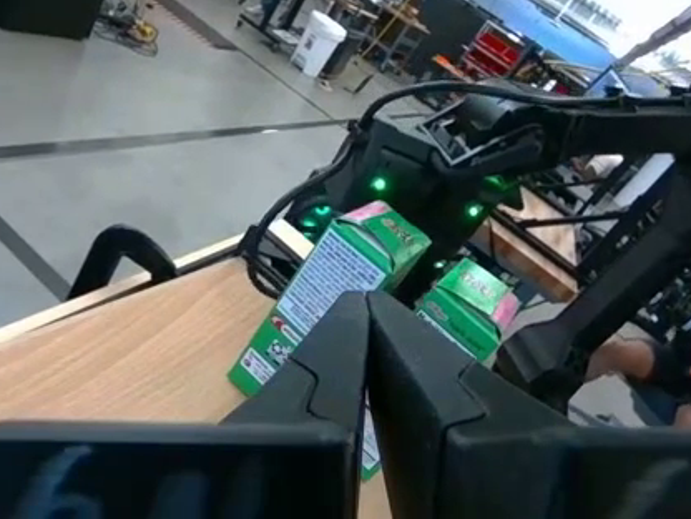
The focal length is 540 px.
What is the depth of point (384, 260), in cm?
25.5
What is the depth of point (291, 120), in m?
4.117
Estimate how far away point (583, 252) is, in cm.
178.7
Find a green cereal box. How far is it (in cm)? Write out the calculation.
Location: (467, 305)
Opposite edges: (437, 281), (503, 330)
Apparent size = √((503 − 437)² + (330 − 281)²) = 82 px
Actual size ≈ 4.2 cm
Distance = focal length × actual size ÷ apparent size = 540 × 4.2 ÷ 82 = 27.7 cm
